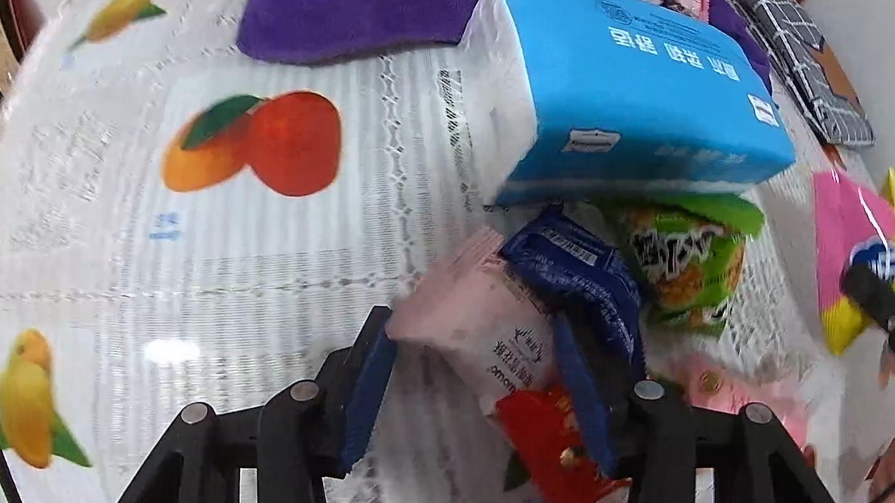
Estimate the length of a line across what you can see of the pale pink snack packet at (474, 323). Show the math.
Actual span ~ 4.7 cm
Opposite edges: (431, 267), (525, 389)
Apparent span = sqrt((525 - 431)**2 + (389 - 267)**2) = 154 px
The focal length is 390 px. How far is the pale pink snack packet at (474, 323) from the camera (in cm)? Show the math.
Distance = focal length * actual span / apparent span = 390 * 4.7 / 154 = 11.9 cm
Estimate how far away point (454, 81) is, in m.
0.176
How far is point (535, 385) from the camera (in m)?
0.106
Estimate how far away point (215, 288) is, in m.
0.114
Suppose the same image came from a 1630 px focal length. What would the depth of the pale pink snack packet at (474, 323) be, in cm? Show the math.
Distance = focal length * actual span / apparent span = 1630 * 4.7 / 154 = 49.7 cm
